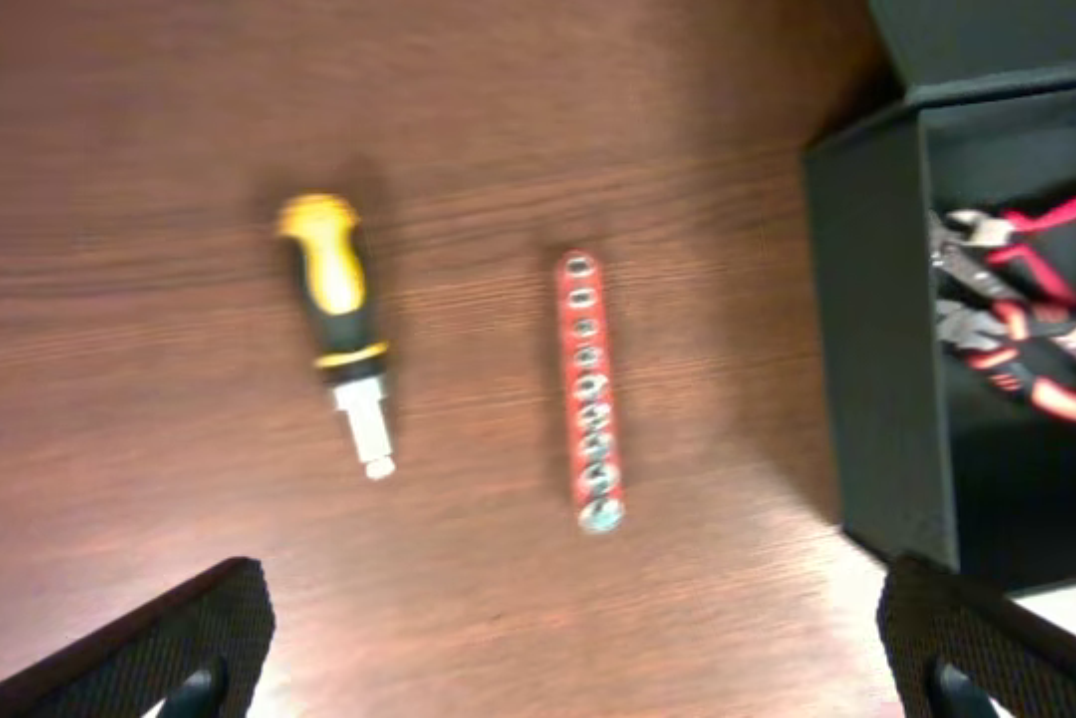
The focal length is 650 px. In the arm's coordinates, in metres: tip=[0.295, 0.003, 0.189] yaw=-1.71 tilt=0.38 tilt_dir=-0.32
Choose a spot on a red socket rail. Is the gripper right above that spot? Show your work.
Red socket rail: at (586, 389)
Going straight down, the gripper lands at: (545, 397)
Error right in the picture ≈ 0.018 m
Error up in the picture ≈ 0.004 m
Picture right, in the arm's axes = (cos(yaw), sin(yaw)) = (cos(-1.71), sin(-1.71)) = (-0.139, -0.990)
Picture up, in the arm's axes = (-sin(yaw), cos(yaw)) = (0.990, -0.139)
Move = error right × picture right + error up × picture up = 0.018 × (-0.139, -0.990) + 0.004 × (0.990, -0.139) = (0.001, -0.018) m
Target = tip + move = (0.295, 0.003) + (0.001, -0.018) = (0.296, -0.015) m
Length of the move = √(0.001² + (-0.018)²) = 0.018 m
Lined up (within 0.02 m)? 0.018 < 0.02, so yes
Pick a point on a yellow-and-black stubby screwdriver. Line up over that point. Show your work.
Yellow-and-black stubby screwdriver: at (339, 318)
Going straight down, the gripper lands at: (545, 397)
Error right in the picture ≈ -0.081 m
Error up in the picture ≈ 0.035 m
Picture right, in the arm's axes = (cos(yaw), sin(yaw)) = (cos(-1.71), sin(-1.71)) = (-0.139, -0.990)
Picture up, in the arm's axes = (-sin(yaw), cos(yaw)) = (0.990, -0.139)
Move = error right × picture right + error up × picture up = -0.081 × (-0.139, -0.990) + 0.035 × (0.990, -0.139) = (0.046, 0.075) m
Target = tip + move = (0.295, 0.003) + (0.046, 0.075) = (0.341, 0.078) m
Length of the move = √(0.046² + 0.075²) = 0.088 m
Already lined up (within 0.02 m)? 0.088 ≥ 0.02, so no
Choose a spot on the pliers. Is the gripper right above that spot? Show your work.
Pliers: at (1047, 278)
Going straight down, the gripper lands at: (545, 397)
Error right in the picture ≈ 0.229 m
Error up in the picture ≈ 0.057 m
Picture right, in the arm's axes = (cos(yaw), sin(yaw)) = (cos(-1.71), sin(-1.71)) = (-0.139, -0.990)
Picture up, in the arm's axes = (-sin(yaw), cos(yaw)) = (0.990, -0.139)
Move = error right × picture right + error up × picture up = 0.229 × (-0.139, -0.990) + 0.057 × (0.990, -0.139) = (0.025, -0.235) m
Target = tip + move = (0.295, 0.003) + (0.025, -0.235) = (0.320, -0.232) m
Length of the move = √(0.025² + (-0.235)²) = 0.236 m
Lined up (within 0.02 m)? 0.236 ≥ 0.02, so no
